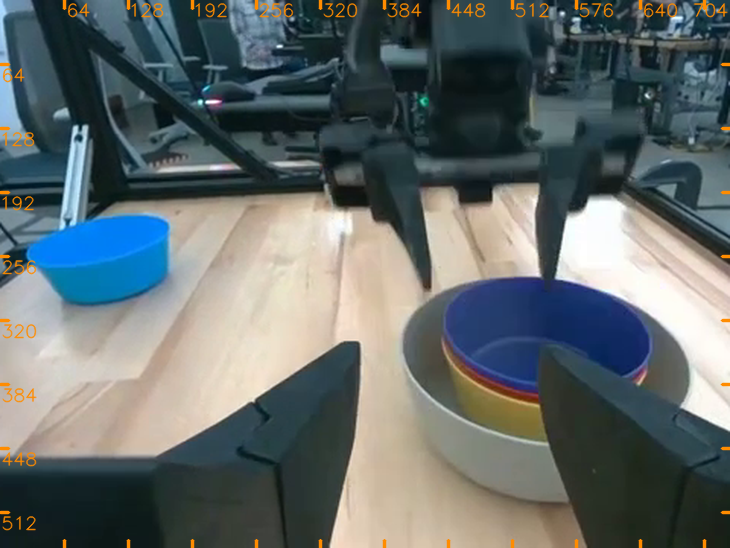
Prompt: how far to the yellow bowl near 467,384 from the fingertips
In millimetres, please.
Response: 156 mm.

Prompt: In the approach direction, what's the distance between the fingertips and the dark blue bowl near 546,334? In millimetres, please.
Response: 190 mm.

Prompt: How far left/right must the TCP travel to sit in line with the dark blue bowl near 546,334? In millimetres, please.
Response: Right: 76 mm.

